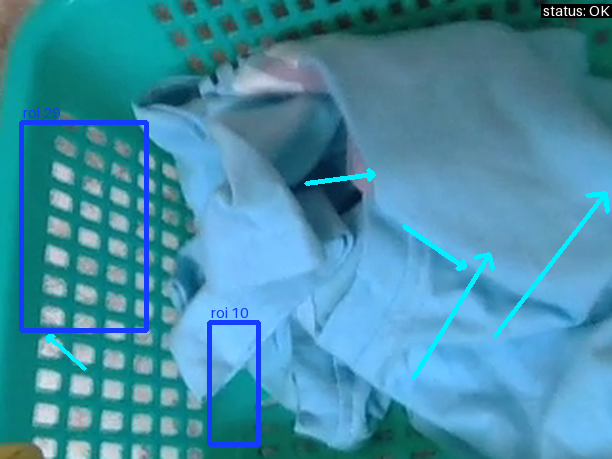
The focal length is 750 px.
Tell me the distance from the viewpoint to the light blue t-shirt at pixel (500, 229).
230 mm
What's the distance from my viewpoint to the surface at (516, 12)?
278 mm
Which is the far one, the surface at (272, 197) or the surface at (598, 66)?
the surface at (598, 66)
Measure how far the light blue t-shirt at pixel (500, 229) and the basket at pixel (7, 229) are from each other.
158 mm
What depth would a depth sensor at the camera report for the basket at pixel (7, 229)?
247 mm
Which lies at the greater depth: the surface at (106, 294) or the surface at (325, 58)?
the surface at (106, 294)
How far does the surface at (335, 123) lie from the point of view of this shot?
246 mm
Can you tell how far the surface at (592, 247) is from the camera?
228 mm
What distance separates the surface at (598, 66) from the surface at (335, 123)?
125 mm
